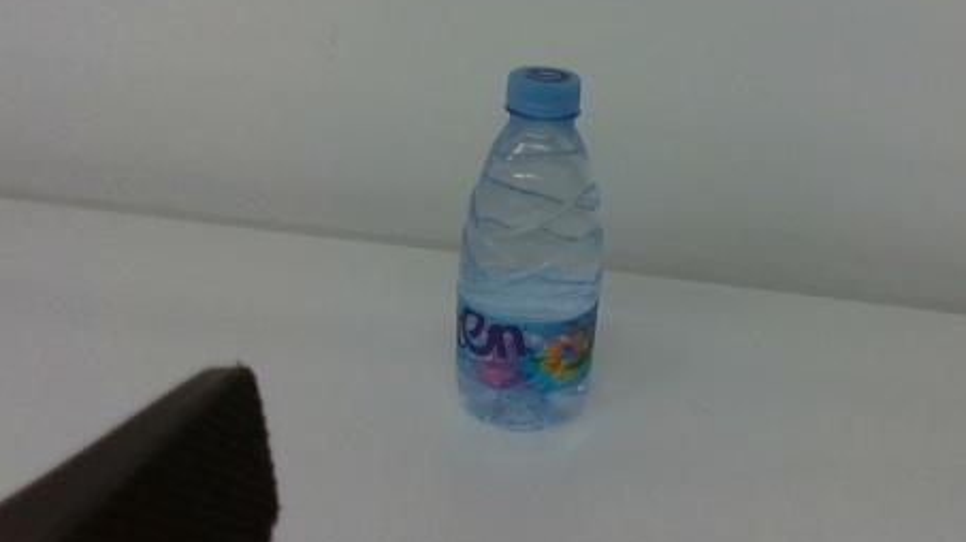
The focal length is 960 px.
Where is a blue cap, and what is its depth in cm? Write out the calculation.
Position in the image: (542, 88)
Edges: (508, 92), (578, 92)
Span in the image = 578 − 508 = 70 px
Physical span ≈ 2.9 cm
Distance = focal length × physical span ÷ span in the image = 960 × 2.9 ÷ 70 = 39.8 cm
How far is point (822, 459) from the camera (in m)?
0.454
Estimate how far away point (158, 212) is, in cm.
67.8
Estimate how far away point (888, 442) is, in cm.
47.4
